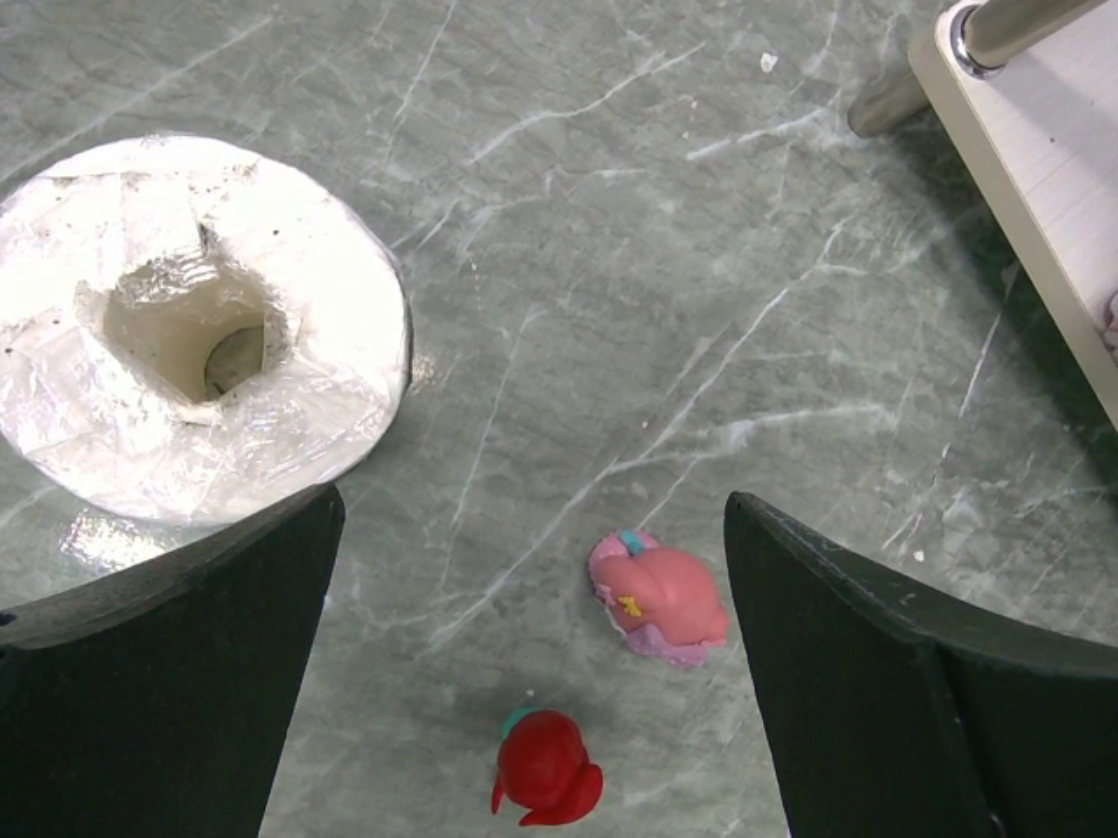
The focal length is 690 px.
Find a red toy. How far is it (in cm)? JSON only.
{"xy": [549, 776], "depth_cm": 24.3}
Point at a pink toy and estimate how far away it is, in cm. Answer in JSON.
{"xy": [657, 592], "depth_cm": 25.0}
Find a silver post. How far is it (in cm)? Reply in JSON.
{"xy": [1003, 27], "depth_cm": 26.5}
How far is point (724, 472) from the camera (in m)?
0.318
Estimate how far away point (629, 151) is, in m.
0.310
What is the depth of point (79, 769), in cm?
7.1
